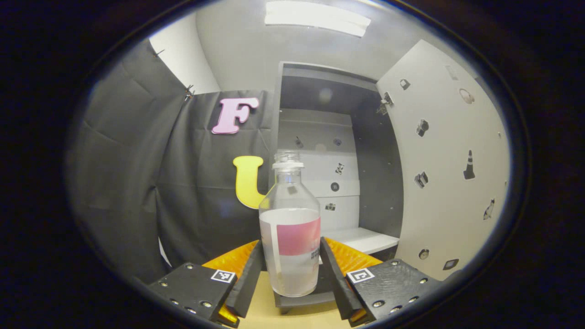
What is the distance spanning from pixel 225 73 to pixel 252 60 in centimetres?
62.8

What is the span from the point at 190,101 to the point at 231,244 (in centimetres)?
127.7

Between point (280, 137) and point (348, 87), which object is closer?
point (348, 87)

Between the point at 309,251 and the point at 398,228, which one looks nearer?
the point at 309,251

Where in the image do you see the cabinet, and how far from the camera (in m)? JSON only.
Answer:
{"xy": [334, 151], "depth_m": 0.649}

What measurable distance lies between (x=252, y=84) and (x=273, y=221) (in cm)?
298.6

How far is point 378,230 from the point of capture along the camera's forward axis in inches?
16.89

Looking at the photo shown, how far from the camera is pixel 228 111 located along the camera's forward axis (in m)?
0.915

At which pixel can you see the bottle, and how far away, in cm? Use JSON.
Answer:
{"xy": [289, 228], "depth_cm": 10.4}

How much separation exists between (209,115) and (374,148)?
106.0 centimetres

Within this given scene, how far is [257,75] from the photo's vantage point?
2109mm

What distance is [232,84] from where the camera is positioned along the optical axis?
229.5cm

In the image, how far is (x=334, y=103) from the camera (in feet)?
1.955

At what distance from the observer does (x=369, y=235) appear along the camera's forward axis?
1.395ft

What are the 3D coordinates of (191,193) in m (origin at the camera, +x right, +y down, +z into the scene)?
(-0.583, 0.181, 0.699)

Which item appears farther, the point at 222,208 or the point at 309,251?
the point at 222,208

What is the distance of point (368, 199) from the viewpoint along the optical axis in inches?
21.02

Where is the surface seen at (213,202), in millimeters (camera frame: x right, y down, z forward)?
(-433, 227, 710)

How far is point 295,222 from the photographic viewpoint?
0.105m
